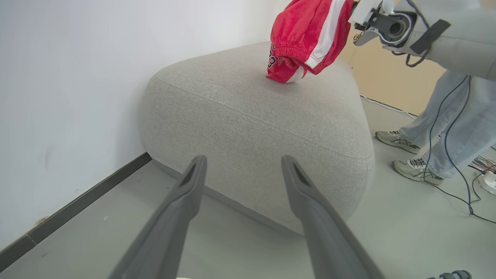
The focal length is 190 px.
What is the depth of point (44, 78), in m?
0.291
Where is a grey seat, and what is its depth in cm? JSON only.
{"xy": [252, 116], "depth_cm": 37.2}
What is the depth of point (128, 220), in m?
0.458
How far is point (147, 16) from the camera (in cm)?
41.1
